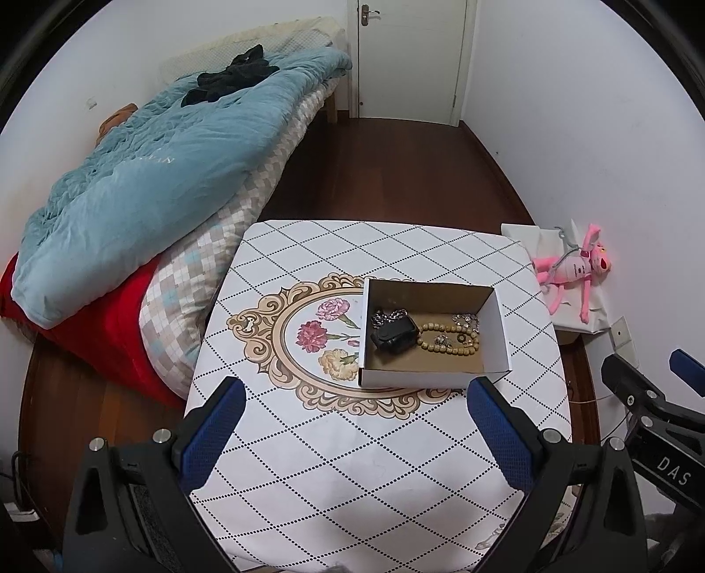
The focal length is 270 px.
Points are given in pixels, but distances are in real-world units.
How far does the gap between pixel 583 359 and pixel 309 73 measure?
1688mm

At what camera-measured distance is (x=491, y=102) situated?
126.2 cm

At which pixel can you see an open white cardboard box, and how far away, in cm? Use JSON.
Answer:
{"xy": [498, 326], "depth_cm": 31.1}

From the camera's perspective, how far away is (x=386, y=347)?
0.353 meters

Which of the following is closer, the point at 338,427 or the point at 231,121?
the point at 338,427

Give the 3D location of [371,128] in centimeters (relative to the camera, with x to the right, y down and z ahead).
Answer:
(12.9, -129.8, 176.5)

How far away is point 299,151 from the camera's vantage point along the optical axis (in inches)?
61.08

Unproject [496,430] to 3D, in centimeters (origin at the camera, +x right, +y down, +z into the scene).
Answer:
(5.1, 4.7, 7.9)

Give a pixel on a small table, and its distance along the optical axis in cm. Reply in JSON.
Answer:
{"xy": [352, 462], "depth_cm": 27.9}

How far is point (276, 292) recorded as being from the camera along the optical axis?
1.346 feet

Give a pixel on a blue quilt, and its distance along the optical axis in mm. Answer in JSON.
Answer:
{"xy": [146, 176], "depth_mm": 342}

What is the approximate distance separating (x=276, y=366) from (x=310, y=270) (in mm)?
166

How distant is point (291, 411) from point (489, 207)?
4.532 feet

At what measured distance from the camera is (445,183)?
135.3 cm

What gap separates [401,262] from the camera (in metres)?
0.443

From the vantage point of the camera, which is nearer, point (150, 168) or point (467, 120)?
point (150, 168)

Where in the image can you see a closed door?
(409, 57)

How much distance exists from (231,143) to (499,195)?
141.7 centimetres

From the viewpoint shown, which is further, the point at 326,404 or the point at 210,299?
the point at 210,299

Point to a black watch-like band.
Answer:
[394,333]

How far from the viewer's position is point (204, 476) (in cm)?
6.5

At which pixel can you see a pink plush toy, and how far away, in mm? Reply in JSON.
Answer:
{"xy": [573, 269], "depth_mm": 666}

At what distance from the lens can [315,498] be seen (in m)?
0.253
